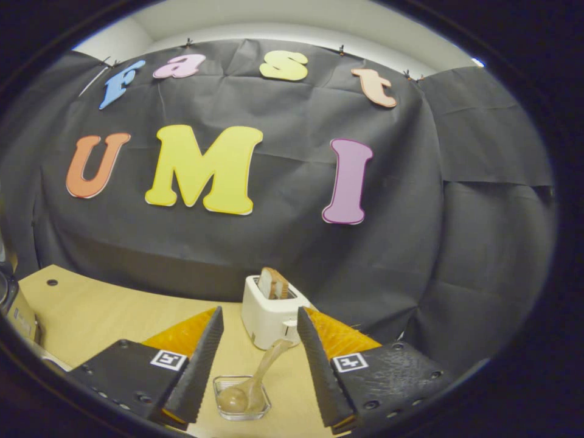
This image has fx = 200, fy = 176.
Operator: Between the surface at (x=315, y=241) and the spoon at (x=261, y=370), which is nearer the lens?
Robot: spoon at (x=261, y=370)
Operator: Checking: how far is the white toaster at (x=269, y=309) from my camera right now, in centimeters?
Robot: 36.2
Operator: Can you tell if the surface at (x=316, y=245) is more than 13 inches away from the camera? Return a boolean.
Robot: True
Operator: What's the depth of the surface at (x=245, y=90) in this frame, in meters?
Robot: 0.572
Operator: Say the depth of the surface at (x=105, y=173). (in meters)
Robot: 0.460
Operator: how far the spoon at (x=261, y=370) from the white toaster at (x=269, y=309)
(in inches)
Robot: 6.4
